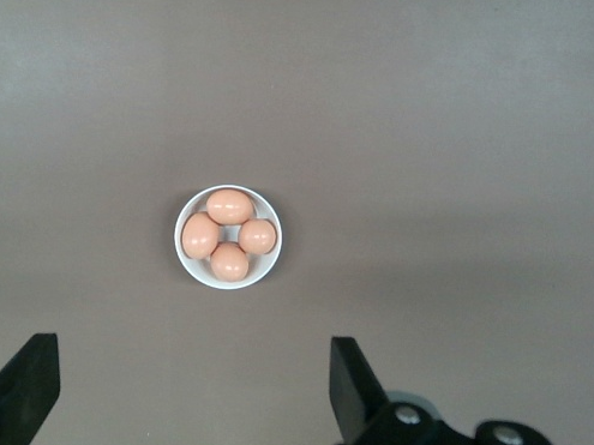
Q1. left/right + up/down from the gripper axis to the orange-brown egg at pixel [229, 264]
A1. Shift 1.5 centimetres right and 7.7 centimetres down.

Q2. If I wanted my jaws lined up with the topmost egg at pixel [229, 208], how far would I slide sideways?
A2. Probably 1.5 centimetres right.

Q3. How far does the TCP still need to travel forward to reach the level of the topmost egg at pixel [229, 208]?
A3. Close to 34.8 centimetres.

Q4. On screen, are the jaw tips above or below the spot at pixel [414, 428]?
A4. The jaw tips appear above the spot at pixel [414, 428] in the 2D image.

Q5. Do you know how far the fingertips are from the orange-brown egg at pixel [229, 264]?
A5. Roughly 35.2 centimetres.

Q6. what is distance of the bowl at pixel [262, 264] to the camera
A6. I'd estimate 53.3 centimetres.

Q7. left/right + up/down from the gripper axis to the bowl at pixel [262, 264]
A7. Go 5.3 centimetres right and 8.3 centimetres down.

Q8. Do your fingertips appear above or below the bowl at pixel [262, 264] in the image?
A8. The fingertips appear below the bowl at pixel [262, 264] in the image.

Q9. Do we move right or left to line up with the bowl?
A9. I'd say right.

